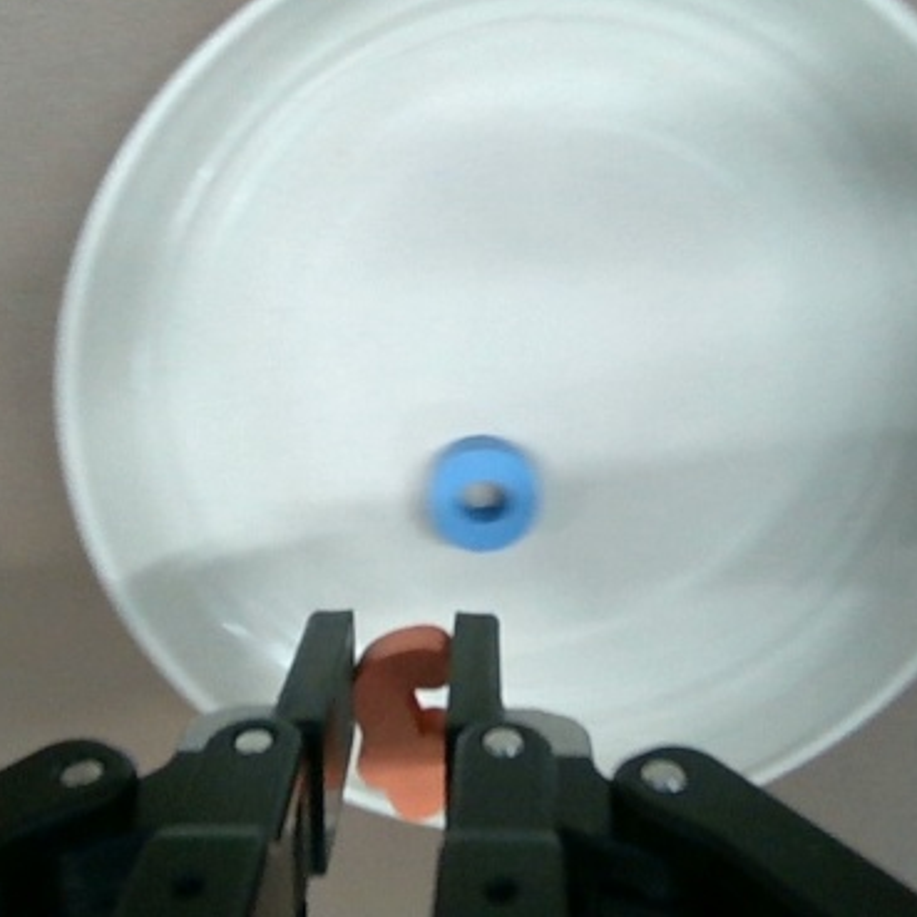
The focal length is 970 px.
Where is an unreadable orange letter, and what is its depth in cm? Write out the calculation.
Pixel: (398, 731)
Endpoints: (396, 810), (404, 629)
Apparent size = sqrt((404 - 396)^2 + (810 - 629)^2) = 181 px
Real size ≈ 2.8 cm
Depth = focal length * real size / apparent size = 970 * 2.8 / 181 = 15.0 cm
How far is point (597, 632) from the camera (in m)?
0.227
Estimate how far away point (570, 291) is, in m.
0.207
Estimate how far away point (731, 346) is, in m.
0.212
